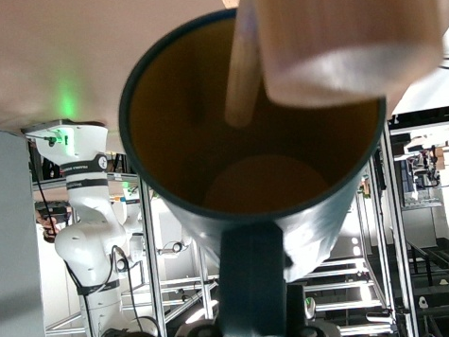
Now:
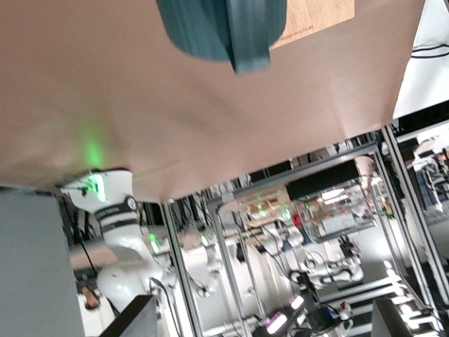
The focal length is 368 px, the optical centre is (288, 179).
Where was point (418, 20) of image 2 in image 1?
[445, 30]
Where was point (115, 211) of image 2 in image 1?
[84, 168]
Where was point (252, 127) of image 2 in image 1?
hidden
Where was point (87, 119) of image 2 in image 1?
[60, 73]
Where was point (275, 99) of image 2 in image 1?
hidden
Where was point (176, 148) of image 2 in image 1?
hidden
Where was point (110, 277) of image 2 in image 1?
[69, 240]
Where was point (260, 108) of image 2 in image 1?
hidden
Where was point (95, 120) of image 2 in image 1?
[70, 75]
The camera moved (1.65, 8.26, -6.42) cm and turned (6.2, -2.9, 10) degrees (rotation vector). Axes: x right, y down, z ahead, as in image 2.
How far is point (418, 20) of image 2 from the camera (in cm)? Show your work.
Same point in image 1: (445, 30)
Lens distortion: small
Corrected for the turn = (445, 30) rotated by (-6.2, 2.9, -10) degrees = (436, 46)
Disparity in y = 46 - 20 = 26 px
Pixels from centre = 46 - 179 = -133 px
Depth = (focal length * move down - pixels from centre * move ahead) / disparity = (368 * 8.26 - (-133) * (-6.42)) / 26 = (3039.68 - 853.86) / 26 = 2185.82 / 26 = 84.1 cm
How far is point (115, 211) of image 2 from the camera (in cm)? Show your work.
Same point in image 1: (84, 168)
Lens distortion: small
Corrected for the turn = (84, 168) rotated by (-6.2, 2.9, -10) degrees = (111, 241)
Disparity in y = 241 - 211 = 30 px
Pixels from centre = 241 - 179 = 62 px
Depth = (focal length * move down - pixels from centre * move ahead) / disparity = (368 * 8.26 - 62 * (-6.42)) / 30 = (3039.68 - (-398.04)) / 30 = 3437.72 / 30 = 114.6 cm
